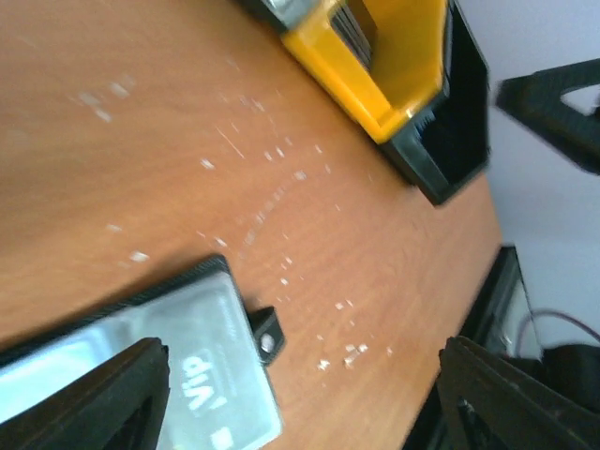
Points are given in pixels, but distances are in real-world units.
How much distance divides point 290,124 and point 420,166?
14.1cm

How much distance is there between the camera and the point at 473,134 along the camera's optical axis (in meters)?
0.394

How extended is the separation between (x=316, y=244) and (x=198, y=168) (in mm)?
109

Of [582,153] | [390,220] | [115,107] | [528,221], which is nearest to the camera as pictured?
[115,107]

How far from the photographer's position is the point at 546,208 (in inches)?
25.13

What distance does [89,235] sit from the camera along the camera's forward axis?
0.544ft

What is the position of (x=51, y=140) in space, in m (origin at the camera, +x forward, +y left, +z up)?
(0.160, 0.108, 0.038)

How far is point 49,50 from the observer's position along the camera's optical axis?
0.164 m

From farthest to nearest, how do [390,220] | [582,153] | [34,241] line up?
1. [390,220]
2. [582,153]
3. [34,241]

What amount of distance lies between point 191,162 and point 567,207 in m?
0.663

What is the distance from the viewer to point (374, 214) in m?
0.346

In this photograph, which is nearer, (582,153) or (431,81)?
(582,153)

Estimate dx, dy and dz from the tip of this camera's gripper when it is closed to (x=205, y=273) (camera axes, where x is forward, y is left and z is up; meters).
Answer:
(0.096, 0.049, 0.010)

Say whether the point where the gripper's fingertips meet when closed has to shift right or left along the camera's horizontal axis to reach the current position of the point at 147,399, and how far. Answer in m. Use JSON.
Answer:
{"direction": "left", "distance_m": 0.037}

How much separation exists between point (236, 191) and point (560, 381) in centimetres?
40.4

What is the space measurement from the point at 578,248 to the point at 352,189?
1.793 feet

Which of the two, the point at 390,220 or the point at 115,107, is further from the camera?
the point at 390,220

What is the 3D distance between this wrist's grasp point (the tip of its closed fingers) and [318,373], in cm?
18.2

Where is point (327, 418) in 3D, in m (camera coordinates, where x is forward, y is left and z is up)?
(0.263, -0.022, -0.139)

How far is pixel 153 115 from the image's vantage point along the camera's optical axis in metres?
0.197

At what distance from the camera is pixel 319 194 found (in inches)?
11.44

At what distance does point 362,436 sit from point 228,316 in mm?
182

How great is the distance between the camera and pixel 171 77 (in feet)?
0.683

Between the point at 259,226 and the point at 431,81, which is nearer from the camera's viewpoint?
the point at 259,226

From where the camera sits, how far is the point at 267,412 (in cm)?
19.4

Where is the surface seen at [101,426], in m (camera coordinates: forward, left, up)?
(0.067, 0.036, -0.037)

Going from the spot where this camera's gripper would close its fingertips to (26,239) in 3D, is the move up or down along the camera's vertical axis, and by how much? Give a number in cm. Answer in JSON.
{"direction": "up", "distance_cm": 2.9}
